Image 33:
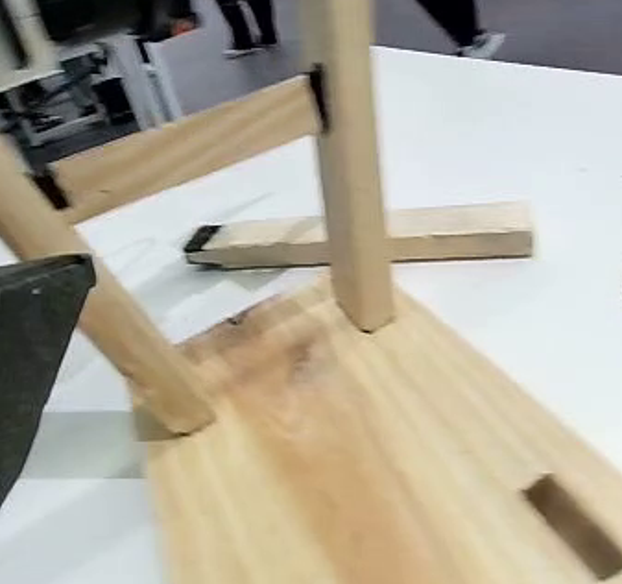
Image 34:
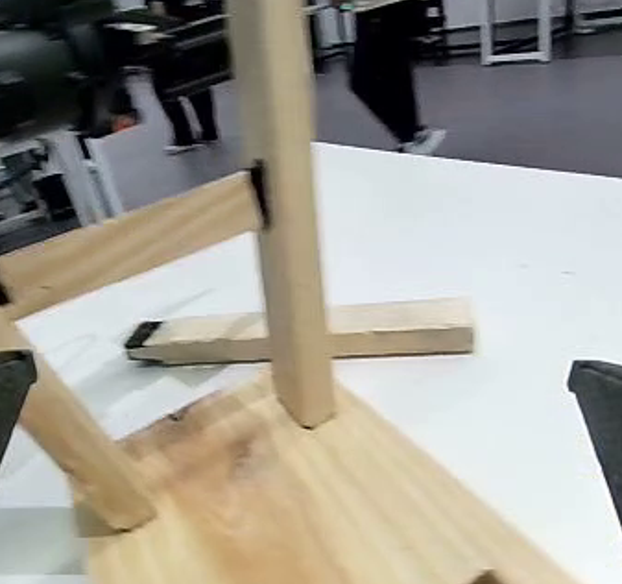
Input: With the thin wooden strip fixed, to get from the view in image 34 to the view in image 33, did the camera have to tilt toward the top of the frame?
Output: no
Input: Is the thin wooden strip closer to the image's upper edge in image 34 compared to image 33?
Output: no
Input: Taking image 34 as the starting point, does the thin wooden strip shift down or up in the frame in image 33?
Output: up
